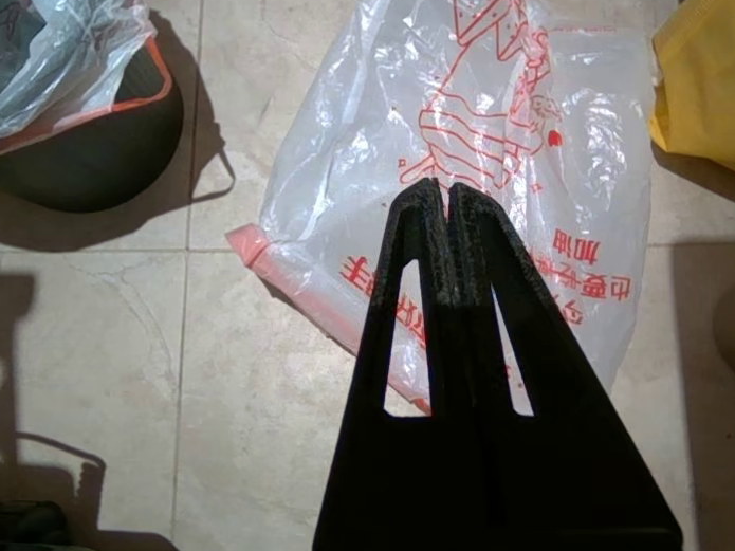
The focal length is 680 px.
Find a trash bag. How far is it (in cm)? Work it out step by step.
Pixel: (476, 95)
Opposite edges: (326, 55), (645, 227)
Size in pixels = √((645 − 326)² + (227 − 55)²) = 362 px
Actual size ≈ 32.5 cm
Distance = focal length × actual size / size in pixels = 680 × 32.5 / 362 = 61.0 cm
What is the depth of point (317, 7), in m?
0.72
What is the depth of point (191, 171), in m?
0.69
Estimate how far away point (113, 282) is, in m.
0.67
